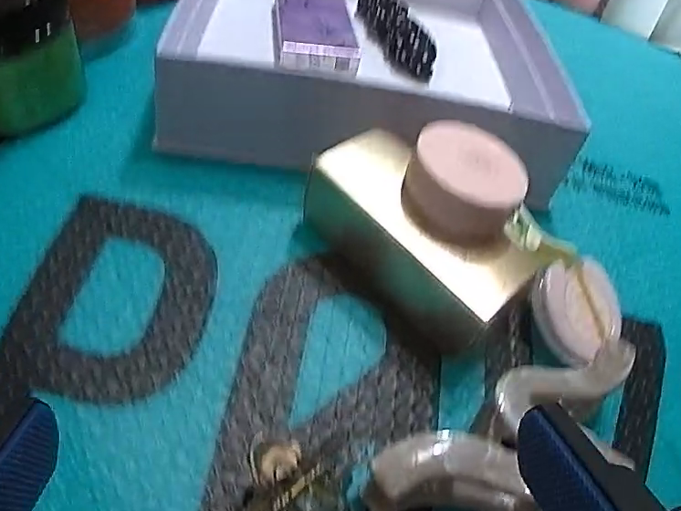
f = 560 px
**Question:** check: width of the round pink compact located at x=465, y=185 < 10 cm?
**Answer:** yes

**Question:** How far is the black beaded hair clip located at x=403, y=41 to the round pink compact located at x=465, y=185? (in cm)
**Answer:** 18.0 cm

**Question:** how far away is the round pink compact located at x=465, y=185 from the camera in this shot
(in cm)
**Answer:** 20.7 cm

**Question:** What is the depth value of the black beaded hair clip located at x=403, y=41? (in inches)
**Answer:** 13.7 in

